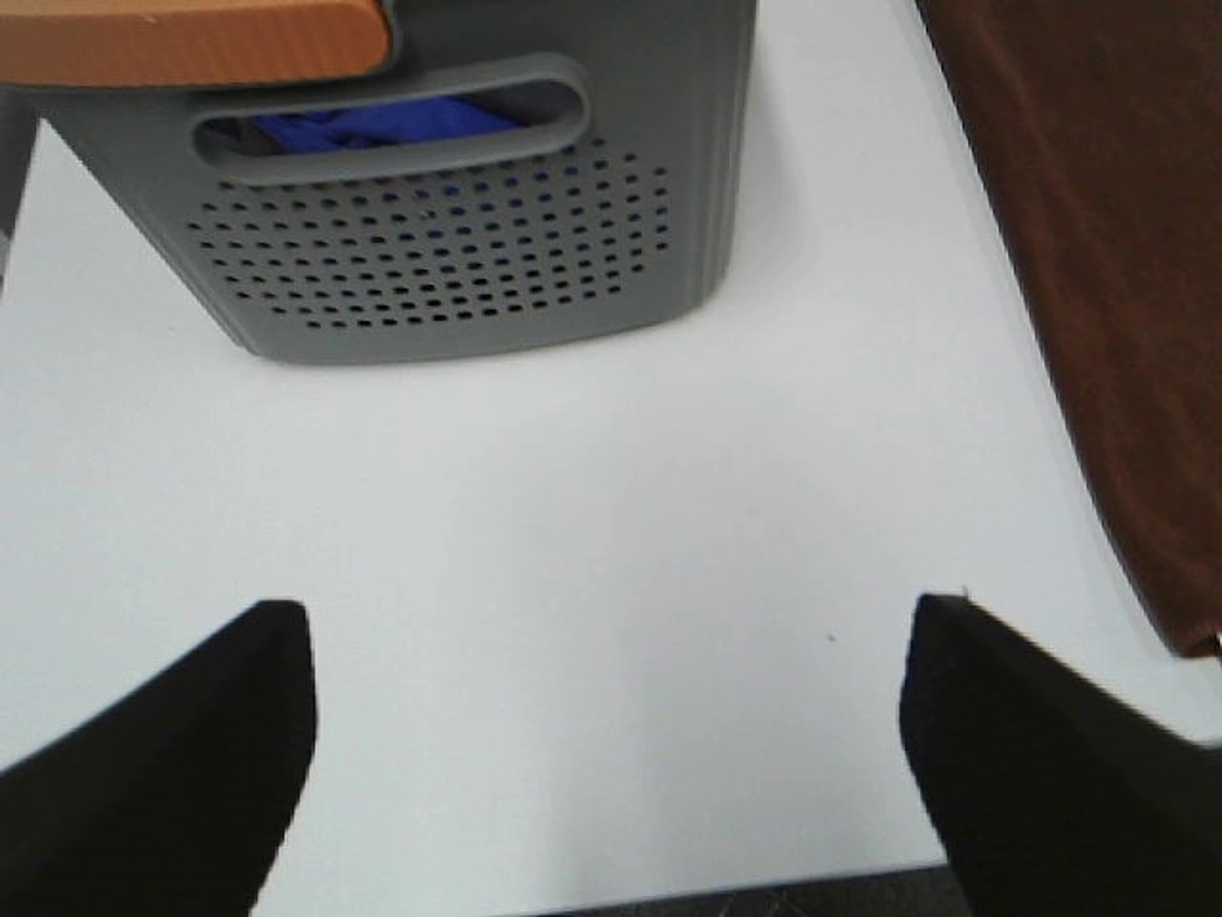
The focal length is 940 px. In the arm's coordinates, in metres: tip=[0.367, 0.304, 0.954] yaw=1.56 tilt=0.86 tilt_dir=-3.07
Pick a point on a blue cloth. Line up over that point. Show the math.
Blue cloth: at (375, 128)
Going straight down, the gripper lands at: (650, 827)
Error right in the picture ≈ -0.083 m
Error up in the picture ≈ 0.195 m
Picture right, in the arm's axes = (cos(yaw), sin(yaw)) = (cos(1.56), sin(1.56)) = (0.011, 1.000)
Picture up, in the arm's axes = (-sin(yaw), cos(yaw)) = (-1.000, 0.011)
Move = error right · picture right + error up · picture up = -0.083 · (0.011, 1.000) + 0.195 · (-1.000, 0.011) = (-0.196, -0.081) m
New position = tip + move = (0.367, 0.304) + (-0.196, -0.081) = (0.171, 0.223) m
Length of the move = √((-0.196)² + (-0.081)²) = 0.212 m
Lined up already (within 0.02 m)? 0.212 ≥ 0.02, so no
